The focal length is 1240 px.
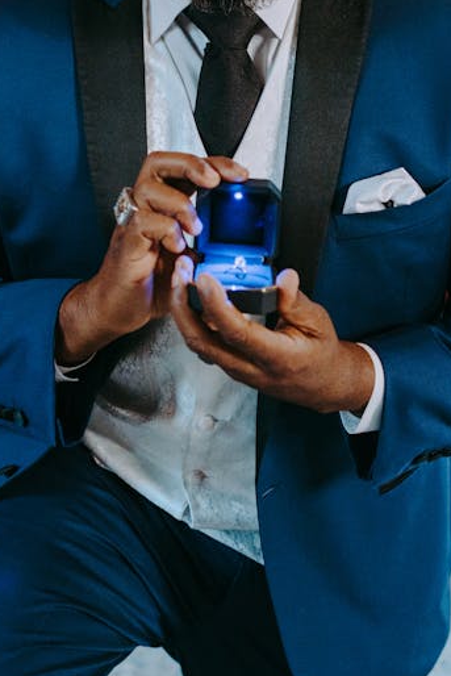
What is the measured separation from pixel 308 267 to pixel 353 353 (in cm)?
11

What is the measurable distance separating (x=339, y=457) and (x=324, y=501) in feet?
0.15

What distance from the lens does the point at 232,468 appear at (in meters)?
1.23

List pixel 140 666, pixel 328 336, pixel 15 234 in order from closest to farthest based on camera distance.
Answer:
pixel 328 336, pixel 15 234, pixel 140 666

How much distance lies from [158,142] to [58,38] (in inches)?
5.4

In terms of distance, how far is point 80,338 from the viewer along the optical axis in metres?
1.11

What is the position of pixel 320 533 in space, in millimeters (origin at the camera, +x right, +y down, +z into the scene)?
(90, 186, 1190)

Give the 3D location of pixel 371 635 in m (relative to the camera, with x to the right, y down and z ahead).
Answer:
(0.14, 0.29, 1.22)

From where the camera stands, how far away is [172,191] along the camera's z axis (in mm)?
990

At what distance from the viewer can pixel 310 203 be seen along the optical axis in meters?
1.13

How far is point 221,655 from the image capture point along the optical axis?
1291 mm

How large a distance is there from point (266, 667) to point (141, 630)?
138 millimetres

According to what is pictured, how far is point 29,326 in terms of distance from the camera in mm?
1124

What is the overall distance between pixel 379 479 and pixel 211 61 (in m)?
0.42

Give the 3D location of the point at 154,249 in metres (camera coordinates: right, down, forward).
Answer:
(-0.06, -0.07, 1.02)

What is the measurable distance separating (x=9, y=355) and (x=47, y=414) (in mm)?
65

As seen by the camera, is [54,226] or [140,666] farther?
[140,666]

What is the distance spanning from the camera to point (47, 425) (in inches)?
45.3

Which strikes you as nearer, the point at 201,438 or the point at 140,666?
the point at 201,438

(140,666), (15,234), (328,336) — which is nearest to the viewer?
(328,336)

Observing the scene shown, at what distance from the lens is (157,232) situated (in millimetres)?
999

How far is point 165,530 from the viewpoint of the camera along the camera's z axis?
1.27 metres
